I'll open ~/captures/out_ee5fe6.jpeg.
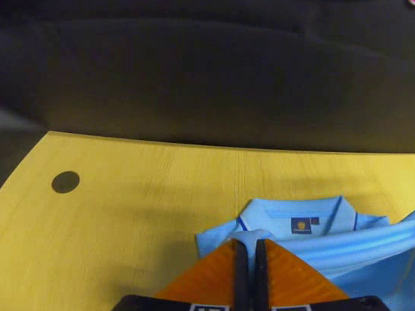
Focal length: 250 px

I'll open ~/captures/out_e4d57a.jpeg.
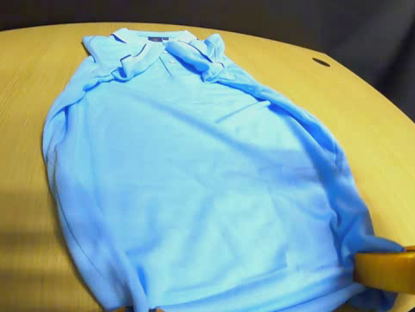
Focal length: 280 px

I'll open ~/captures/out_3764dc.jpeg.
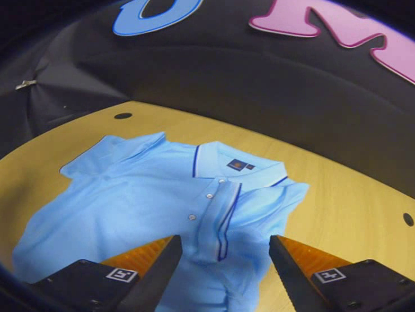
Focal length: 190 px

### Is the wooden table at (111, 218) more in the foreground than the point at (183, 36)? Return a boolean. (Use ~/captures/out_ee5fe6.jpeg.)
False

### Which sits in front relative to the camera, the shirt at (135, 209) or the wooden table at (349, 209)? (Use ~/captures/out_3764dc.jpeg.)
Of the wooden table at (349, 209) and the shirt at (135, 209), the one nearer the lens is the shirt.

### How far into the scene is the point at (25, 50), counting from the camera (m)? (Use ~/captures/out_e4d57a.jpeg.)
The estimated depth of the point at (25, 50) from the camera is 0.372 m.

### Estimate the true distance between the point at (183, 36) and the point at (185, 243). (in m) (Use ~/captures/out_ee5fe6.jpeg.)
The distance of the point at (183, 36) from the point at (185, 243) is about 0.264 m.

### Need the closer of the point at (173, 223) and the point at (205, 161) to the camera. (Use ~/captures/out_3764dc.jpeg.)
Looking at the point at (173, 223) and the point at (205, 161), the camera sits closer to the point at (173, 223).

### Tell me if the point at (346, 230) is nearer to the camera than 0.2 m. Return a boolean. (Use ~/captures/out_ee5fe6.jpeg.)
False

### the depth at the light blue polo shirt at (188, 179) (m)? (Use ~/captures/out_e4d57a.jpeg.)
The image puts the light blue polo shirt at (188, 179) at a depth of 0.207 m.

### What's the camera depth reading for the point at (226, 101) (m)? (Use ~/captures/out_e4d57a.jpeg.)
Along the camera's viewing axis, the point at (226, 101) is 0.311 m out.

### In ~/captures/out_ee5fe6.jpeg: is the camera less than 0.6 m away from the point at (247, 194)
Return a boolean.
True

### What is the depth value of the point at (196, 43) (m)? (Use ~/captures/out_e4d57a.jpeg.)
The z-distance from the camera to the point at (196, 43) is 0.462 m.

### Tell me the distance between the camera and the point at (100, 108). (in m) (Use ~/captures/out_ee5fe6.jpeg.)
The camera depth at the point at (100, 108) is 0.325 m.

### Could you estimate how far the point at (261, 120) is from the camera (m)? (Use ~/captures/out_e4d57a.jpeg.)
The camera is separated from the point at (261, 120) by 0.297 m.

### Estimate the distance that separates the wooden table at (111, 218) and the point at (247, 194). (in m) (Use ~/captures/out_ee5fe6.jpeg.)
The vector from the wooden table at (111, 218) to the point at (247, 194) has a length of 0.194 m.

